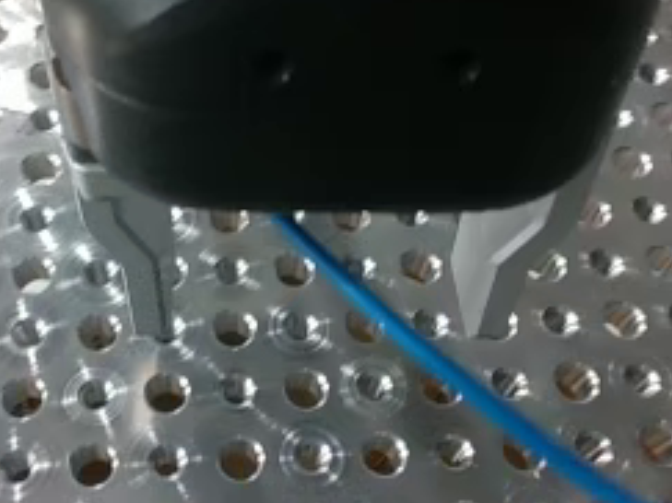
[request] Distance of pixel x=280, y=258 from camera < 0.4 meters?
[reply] Yes.
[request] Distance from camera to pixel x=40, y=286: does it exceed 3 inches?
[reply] Yes.
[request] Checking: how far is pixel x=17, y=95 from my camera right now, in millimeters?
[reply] Around 200 millimeters.
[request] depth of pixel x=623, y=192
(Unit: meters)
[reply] Around 0.209 meters.
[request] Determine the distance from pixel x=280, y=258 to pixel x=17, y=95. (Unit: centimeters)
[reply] 7.7 centimeters
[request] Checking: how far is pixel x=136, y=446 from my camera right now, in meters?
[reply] Pixel x=136, y=446 sits about 0.161 meters away.
